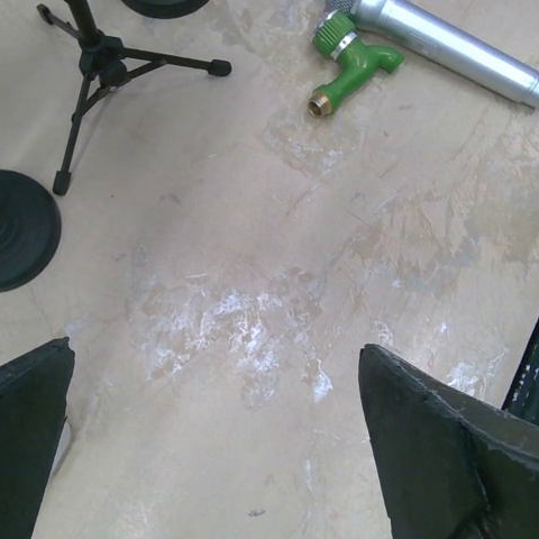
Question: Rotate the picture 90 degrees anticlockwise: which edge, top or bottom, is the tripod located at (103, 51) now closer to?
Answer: bottom

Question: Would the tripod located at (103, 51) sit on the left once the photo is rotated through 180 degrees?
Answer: no

